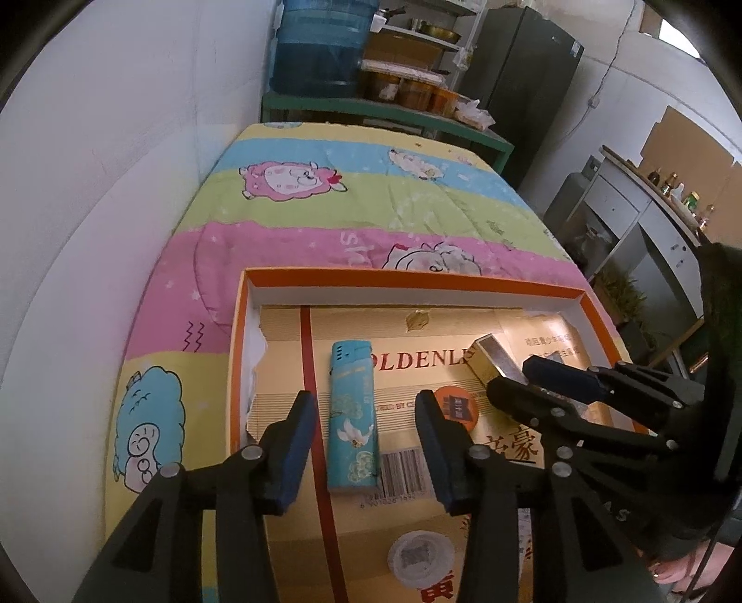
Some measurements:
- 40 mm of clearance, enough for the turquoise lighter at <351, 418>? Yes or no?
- Yes.
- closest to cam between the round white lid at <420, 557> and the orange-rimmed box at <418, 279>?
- The round white lid.
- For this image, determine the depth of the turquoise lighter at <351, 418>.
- 12.6 cm.
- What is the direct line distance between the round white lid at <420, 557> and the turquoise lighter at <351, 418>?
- 8.1 cm.
